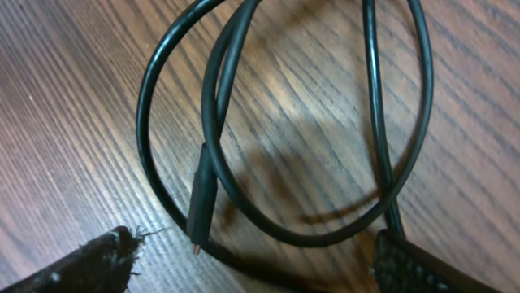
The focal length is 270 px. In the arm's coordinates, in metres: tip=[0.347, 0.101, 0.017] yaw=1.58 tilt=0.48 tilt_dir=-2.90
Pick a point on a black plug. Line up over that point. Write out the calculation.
Black plug: at (203, 199)
Where the gripper would land: (264, 223)
Error right in the image ≈ -0.016 m
Error up in the image ≈ 0.016 m
Image right, in the arm's axes = (cos(yaw), sin(yaw)) = (cos(1.58), sin(1.58)) = (-0.009, 1.000)
Image up, in the arm's axes = (-sin(yaw), cos(yaw)) = (-1.000, -0.009)
Move = error right * image right + error up * image up = -0.016 * (-0.009, 1.000) + 0.016 * (-1.000, -0.009) = (-0.016, -0.016) m
Target = tip + move = (0.347, 0.101) + (-0.016, -0.016) = (0.331, 0.085) m
Distance to move = sqrt((-0.016)^2 + (-0.016)^2) = 0.023 m
Lined up before moving (within 0.02 m)? 0.023 >= 0.02, so no
